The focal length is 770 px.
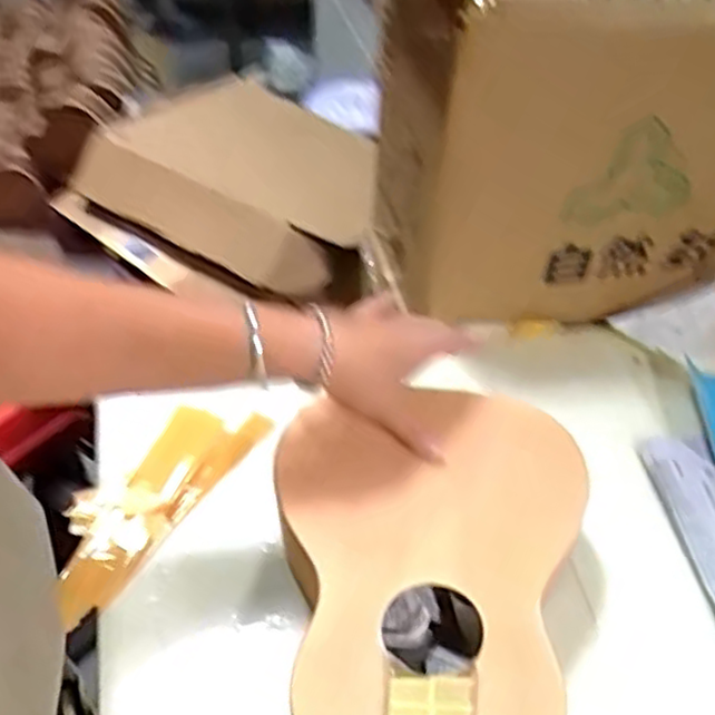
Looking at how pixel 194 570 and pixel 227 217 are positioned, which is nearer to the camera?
pixel 194 570

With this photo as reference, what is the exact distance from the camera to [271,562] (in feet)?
1.726

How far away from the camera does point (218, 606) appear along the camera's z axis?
0.515 m

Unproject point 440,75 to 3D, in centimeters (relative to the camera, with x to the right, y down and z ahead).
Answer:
(6.6, -20.7, 61.9)

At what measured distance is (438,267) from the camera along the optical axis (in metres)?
0.728

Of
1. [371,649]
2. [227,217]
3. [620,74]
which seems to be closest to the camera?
[371,649]

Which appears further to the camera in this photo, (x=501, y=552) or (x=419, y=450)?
(x=419, y=450)

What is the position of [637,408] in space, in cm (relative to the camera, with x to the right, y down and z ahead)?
(24.9, 4.6, 66.5)

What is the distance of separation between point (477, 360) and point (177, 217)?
510 mm

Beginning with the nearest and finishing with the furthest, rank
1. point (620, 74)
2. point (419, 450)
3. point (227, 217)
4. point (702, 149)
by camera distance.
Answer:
point (419, 450) → point (620, 74) → point (702, 149) → point (227, 217)

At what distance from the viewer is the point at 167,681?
0.498 metres

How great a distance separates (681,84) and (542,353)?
0.826ft

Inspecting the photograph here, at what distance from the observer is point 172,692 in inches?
19.44

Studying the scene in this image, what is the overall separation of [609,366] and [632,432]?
3.46 inches

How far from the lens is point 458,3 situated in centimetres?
56.4

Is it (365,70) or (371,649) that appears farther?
(365,70)

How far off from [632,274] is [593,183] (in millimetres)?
110

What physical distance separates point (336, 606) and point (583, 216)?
0.409 metres

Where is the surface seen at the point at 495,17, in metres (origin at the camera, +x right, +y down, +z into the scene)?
(0.099, -0.231, 0.576)

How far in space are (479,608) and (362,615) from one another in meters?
0.069

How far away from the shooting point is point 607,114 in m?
0.606

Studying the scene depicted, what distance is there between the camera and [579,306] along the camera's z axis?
0.727 meters

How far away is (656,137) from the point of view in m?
0.625
